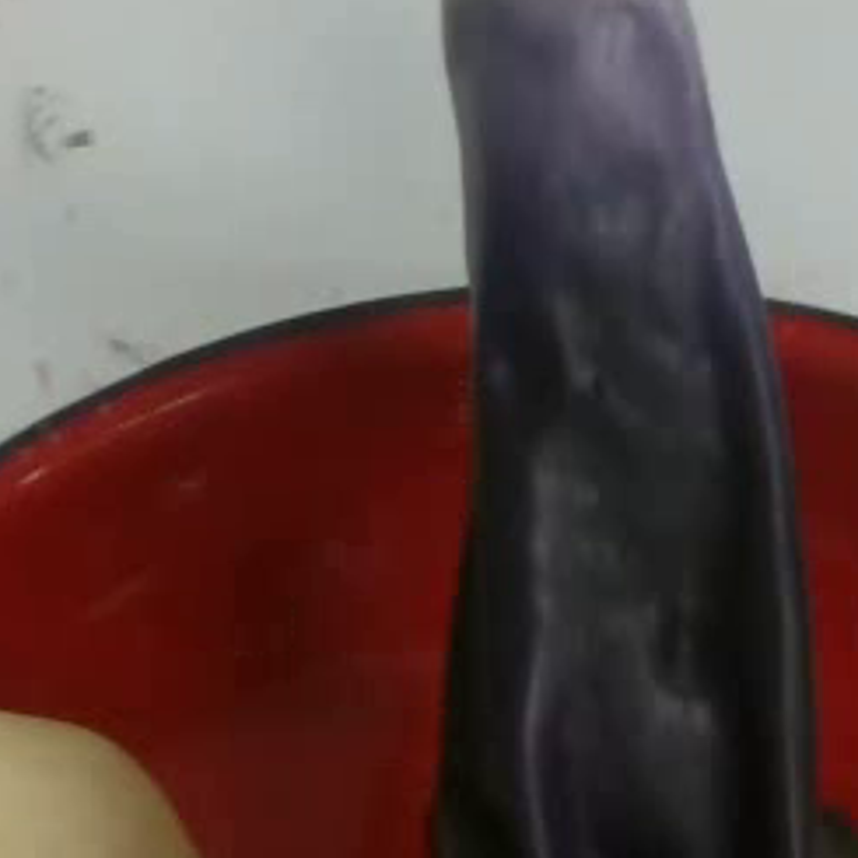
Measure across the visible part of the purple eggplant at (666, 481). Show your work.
Real size ~ 2.4 cm
Opposite edges: (475, 488), (790, 477)
Apparent size = sqrt((790 - 475)**2 + (488 - 477)**2) = 315 px
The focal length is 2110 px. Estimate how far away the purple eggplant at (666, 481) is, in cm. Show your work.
Depth = focal length * real size / apparent size = 2110 * 2.4 / 315 = 16.1 cm
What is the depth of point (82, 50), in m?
0.347
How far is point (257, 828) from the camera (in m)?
0.280
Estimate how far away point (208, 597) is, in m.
0.287
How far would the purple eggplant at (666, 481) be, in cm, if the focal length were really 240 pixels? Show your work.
Depth = focal length * real size / apparent size = 240 * 2.4 / 315 = 1.8 cm
